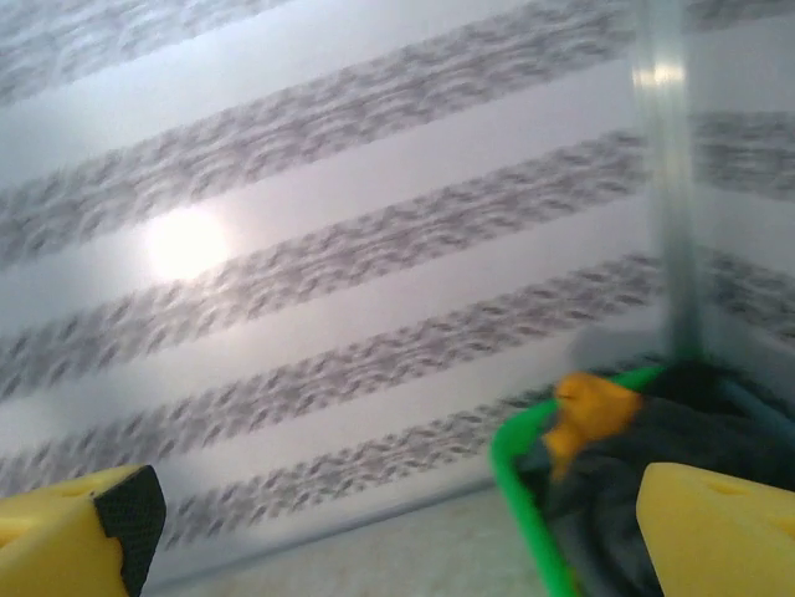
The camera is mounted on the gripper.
**Side offset from my fingertips to the grey cloth at (589, 506)? Answer in inches.**
6.2 to the right

**Along the approach vector, what's the offset from the TCP to the grey cloth at (589, 506)? Answer in inches. Leave out the unit.**
8.4

